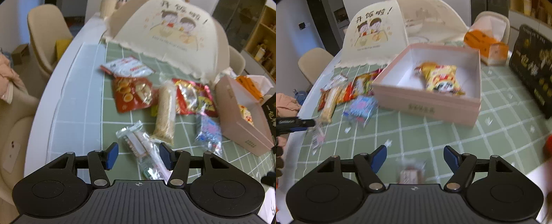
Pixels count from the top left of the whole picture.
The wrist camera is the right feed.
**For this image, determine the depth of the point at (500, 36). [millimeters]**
Approximately 282 millimeters.

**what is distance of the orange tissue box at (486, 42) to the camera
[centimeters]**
The camera is 31.1 centimeters from the orange tissue box at (486, 42).

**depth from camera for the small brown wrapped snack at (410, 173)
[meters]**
Estimated at 0.177 meters.

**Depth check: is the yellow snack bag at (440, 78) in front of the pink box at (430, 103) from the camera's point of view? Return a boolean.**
False

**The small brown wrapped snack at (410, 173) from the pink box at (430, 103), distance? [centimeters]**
That's roughly 11.4 centimeters.

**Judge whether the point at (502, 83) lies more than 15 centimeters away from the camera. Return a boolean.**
True

